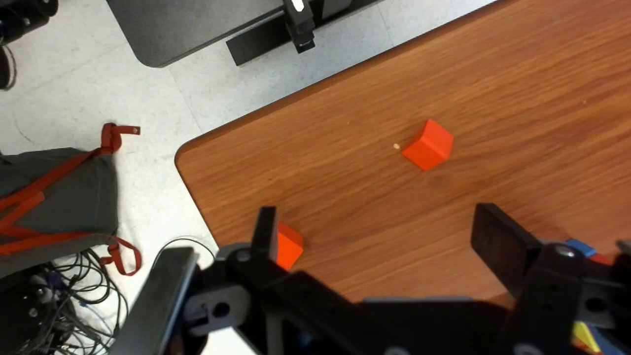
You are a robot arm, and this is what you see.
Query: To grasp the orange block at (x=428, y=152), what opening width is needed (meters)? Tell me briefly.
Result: 0.033 m wide.
